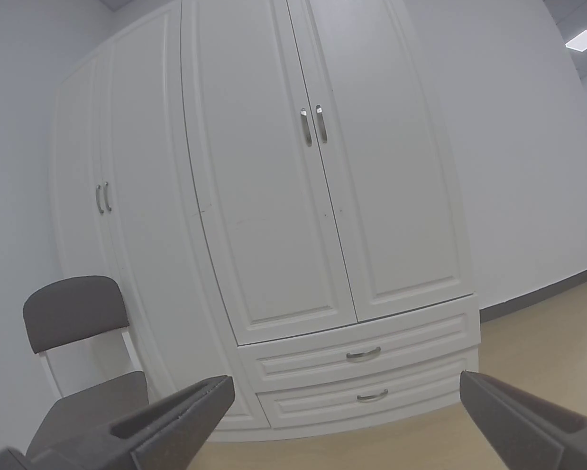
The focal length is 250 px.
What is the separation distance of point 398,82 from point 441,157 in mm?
267

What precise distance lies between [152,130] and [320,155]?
1.929ft

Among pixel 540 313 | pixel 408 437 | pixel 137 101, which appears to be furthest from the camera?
pixel 540 313

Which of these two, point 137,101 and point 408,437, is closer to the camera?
point 408,437

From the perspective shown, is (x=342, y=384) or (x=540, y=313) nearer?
(x=342, y=384)

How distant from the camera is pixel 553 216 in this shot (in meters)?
0.963

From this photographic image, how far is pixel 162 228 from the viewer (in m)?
0.790

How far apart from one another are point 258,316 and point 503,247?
4.304 ft

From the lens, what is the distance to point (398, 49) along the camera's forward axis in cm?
63.3

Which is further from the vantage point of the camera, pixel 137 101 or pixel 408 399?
pixel 137 101

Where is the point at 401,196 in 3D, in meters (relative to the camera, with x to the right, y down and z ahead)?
(0.308, -0.117, 0.661)

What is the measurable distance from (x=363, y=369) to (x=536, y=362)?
812 mm

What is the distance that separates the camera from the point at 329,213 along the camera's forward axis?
27.52 inches

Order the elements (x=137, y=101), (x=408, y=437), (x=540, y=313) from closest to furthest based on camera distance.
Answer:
1. (x=408, y=437)
2. (x=137, y=101)
3. (x=540, y=313)

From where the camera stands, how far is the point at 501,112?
0.979 metres

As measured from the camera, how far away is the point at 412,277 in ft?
2.184

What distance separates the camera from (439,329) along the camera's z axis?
0.639 metres

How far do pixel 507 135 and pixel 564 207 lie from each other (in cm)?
61.6

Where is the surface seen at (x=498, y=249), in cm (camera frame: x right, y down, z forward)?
(111.2, 5.9, 105.0)

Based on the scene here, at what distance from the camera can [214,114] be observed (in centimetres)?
74.1

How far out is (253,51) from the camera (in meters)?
0.712

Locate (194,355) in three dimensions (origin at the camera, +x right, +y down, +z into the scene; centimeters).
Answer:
(-36.6, 41.5, 80.1)

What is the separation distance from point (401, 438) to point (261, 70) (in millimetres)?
1296
